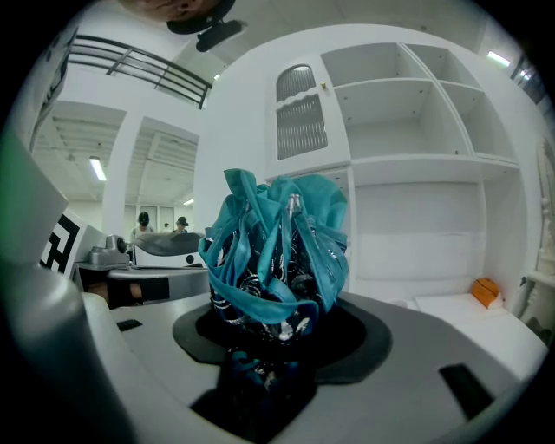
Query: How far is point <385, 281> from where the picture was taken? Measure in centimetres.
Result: 46.1 centimetres.
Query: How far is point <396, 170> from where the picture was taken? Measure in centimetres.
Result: 33.1 centimetres.
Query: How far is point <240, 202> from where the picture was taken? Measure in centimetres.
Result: 8.9 centimetres.
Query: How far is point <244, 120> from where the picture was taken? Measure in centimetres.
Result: 96.0 centimetres.
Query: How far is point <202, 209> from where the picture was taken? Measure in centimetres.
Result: 129.9 centimetres.
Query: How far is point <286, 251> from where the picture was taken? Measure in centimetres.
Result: 7.6 centimetres.
